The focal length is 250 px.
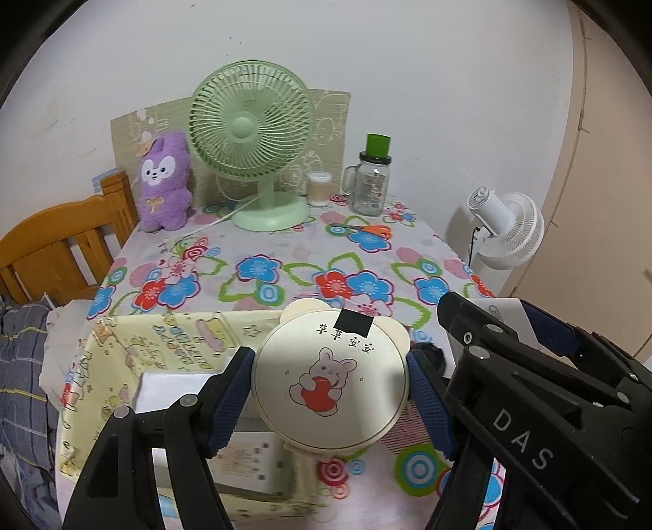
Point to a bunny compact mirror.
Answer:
(330,383)

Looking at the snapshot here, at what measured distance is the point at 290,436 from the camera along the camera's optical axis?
9.7 centimetres

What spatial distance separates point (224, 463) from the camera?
0.13m

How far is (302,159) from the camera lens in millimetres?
567

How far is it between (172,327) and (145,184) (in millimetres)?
421

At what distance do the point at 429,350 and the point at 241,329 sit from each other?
207mm

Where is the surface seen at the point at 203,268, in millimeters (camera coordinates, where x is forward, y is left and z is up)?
(379, 207, 29)

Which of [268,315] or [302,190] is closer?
[268,315]

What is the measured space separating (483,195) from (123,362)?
87.5cm

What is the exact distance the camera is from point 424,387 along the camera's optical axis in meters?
0.09

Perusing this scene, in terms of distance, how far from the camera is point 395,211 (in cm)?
59.4

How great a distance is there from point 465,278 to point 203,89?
1.814 feet

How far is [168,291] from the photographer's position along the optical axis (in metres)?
0.33

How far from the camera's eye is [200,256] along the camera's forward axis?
1.321 feet

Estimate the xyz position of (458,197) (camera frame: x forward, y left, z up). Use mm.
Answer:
(764, -460, 311)

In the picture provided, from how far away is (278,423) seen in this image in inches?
3.92

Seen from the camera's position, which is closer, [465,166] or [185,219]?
[185,219]

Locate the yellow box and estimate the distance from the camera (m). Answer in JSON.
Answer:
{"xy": [122, 367], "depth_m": 0.180}

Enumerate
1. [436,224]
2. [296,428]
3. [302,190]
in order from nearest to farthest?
[296,428] < [302,190] < [436,224]
